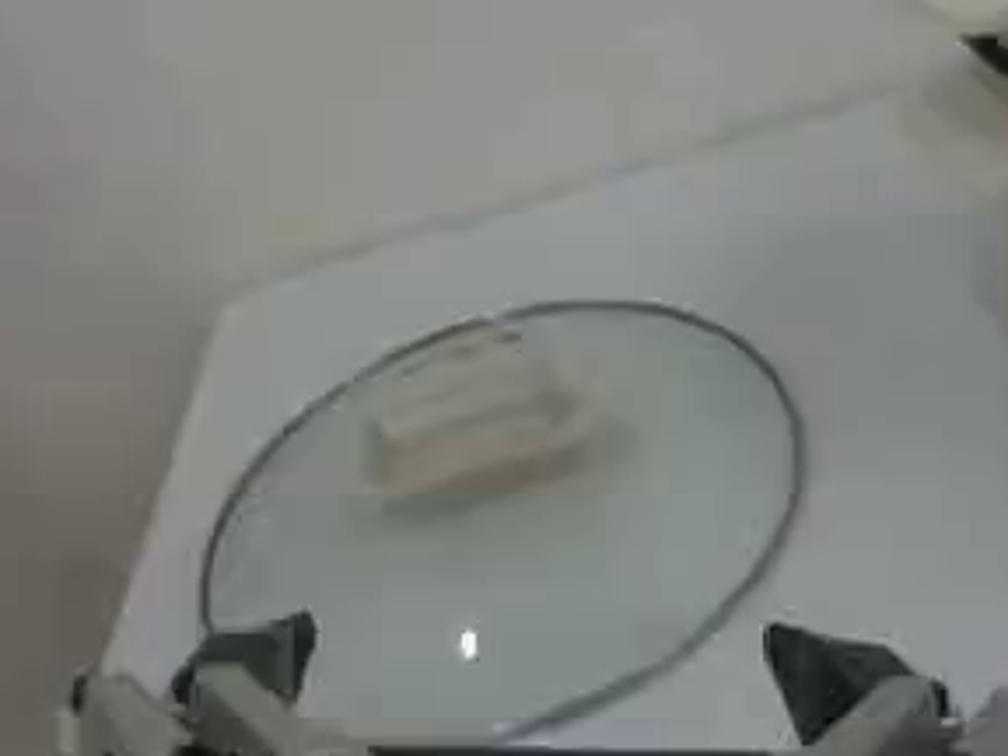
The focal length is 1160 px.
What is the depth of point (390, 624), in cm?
48.7
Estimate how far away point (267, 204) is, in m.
0.776
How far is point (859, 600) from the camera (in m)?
0.422
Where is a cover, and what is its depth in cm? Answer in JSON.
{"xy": [502, 516], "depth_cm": 52.0}
